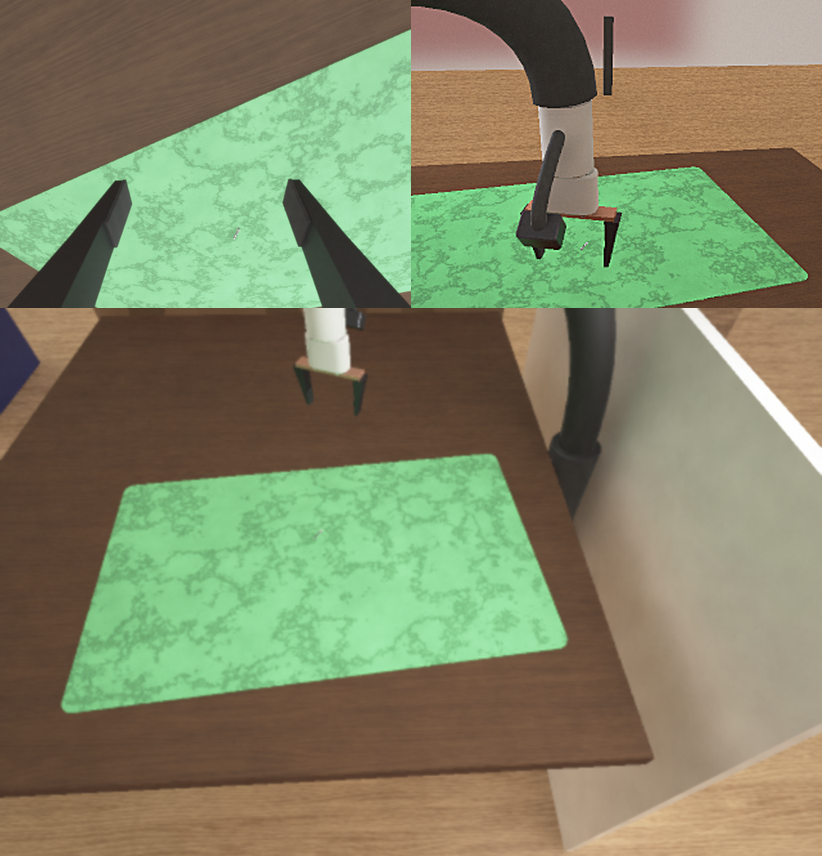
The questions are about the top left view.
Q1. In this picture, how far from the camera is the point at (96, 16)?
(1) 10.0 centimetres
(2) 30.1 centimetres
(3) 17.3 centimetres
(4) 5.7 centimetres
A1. (3) 17.3 centimetres

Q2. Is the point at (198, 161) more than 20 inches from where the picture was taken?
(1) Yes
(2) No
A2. (2) No

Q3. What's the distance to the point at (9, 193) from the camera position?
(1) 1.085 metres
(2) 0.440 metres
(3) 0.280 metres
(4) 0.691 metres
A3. (3) 0.280 metres

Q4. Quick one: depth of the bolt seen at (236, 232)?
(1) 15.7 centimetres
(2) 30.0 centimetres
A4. (2) 30.0 centimetres

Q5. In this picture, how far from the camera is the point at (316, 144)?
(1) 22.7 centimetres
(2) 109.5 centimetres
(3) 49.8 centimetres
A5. (1) 22.7 centimetres

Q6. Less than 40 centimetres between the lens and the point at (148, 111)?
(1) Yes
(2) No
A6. (1) Yes

